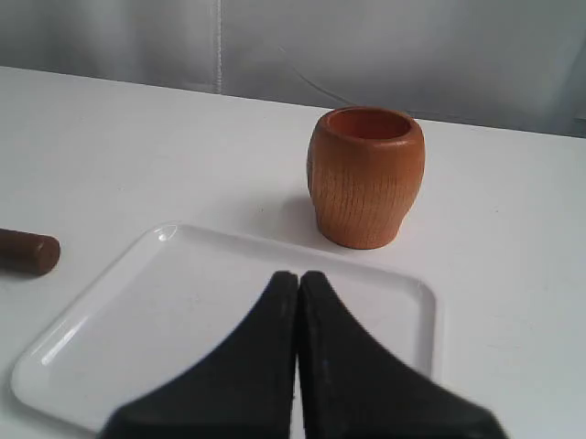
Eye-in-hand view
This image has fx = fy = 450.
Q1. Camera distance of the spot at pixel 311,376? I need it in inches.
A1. ~3.0 in

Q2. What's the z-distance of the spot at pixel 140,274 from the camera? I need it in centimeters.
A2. ~38.4 cm

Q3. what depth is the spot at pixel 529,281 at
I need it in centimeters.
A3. ~40.3 cm

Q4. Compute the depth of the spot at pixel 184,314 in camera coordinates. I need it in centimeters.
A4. ~35.1 cm

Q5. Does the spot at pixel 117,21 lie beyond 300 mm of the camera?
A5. yes

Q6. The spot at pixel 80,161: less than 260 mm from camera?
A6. no

